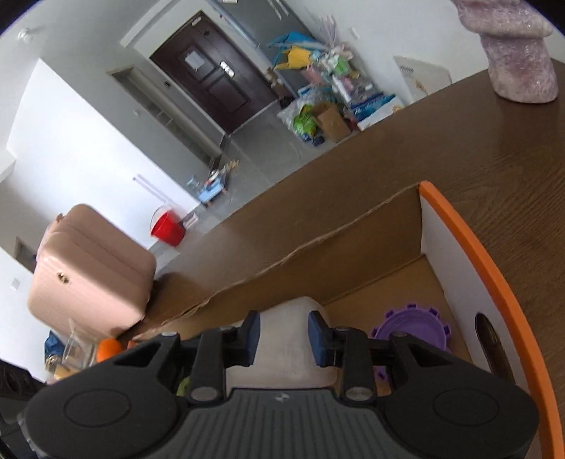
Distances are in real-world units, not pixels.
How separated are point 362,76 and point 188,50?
334.2cm

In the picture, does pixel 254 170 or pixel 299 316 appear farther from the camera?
pixel 254 170

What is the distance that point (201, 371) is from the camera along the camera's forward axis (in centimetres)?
6.5

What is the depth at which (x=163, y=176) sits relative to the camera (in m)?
2.386

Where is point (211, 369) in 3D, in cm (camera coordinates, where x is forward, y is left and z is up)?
(6.7, 2.0, -3.2)

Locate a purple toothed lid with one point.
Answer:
[411, 327]

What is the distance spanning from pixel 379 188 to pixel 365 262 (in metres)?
0.115

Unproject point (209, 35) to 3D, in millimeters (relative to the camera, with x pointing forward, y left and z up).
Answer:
(2909, 1160, 3433)

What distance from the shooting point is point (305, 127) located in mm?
2055

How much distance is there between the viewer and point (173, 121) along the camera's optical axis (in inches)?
122.26

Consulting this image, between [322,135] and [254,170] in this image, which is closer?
[322,135]

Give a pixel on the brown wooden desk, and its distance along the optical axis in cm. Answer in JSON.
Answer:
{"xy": [459, 148], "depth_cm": 21.5}

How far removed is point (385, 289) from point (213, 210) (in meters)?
2.575

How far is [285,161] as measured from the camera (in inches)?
88.81

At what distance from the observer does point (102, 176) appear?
2213 millimetres

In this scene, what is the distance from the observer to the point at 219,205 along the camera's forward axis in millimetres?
2590

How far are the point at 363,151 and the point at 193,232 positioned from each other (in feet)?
8.343

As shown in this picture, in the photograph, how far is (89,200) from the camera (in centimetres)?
237.3

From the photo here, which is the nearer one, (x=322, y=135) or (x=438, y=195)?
(x=438, y=195)
